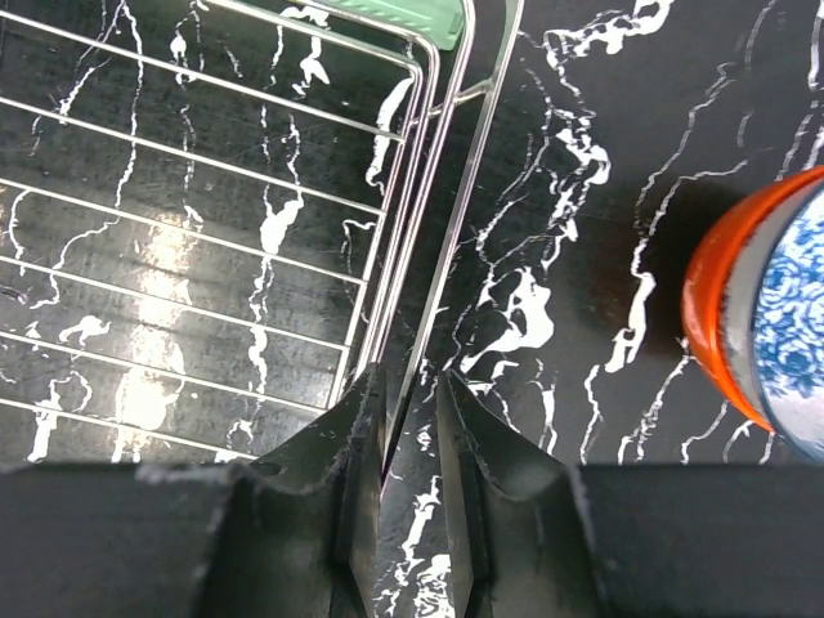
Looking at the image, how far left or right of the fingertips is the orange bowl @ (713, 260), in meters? right 0.117
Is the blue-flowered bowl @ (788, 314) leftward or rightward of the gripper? right
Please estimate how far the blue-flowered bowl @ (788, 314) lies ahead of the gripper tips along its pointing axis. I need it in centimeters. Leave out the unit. 2.2
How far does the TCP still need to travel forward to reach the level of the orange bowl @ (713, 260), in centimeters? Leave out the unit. 5.9
